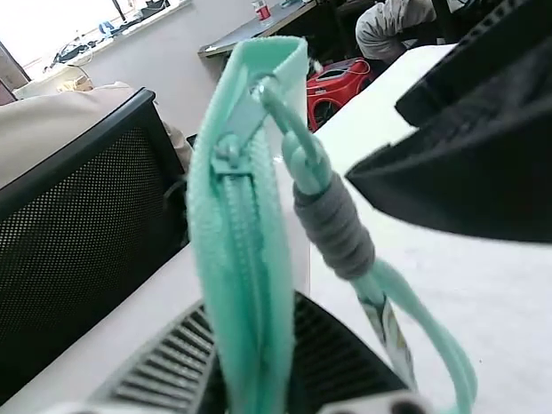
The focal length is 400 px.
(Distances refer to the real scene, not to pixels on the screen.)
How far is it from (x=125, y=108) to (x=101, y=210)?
0.128 metres

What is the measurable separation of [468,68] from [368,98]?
0.486 m

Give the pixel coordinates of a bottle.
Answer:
(260,9)

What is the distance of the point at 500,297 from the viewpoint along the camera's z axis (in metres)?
0.245

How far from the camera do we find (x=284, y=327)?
0.317 ft

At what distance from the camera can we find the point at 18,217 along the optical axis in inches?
16.49

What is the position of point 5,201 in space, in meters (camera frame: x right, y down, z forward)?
(-0.274, -0.006, 0.409)

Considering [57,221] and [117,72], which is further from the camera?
[117,72]

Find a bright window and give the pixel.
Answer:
[54, 19]

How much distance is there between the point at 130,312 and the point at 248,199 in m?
0.400

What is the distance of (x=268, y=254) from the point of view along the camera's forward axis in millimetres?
97

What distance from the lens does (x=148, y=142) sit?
52.0 centimetres

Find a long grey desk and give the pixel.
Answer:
(250,33)

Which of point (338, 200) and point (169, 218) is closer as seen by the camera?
point (338, 200)

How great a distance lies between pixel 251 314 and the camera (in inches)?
3.75

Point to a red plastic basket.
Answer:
(334, 81)

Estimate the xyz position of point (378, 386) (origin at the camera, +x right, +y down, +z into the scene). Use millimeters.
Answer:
(21, 37, 84)

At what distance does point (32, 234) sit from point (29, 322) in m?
0.114

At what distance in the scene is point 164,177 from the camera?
0.555 meters

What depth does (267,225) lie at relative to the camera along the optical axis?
0.320 ft

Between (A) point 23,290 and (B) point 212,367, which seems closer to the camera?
(B) point 212,367
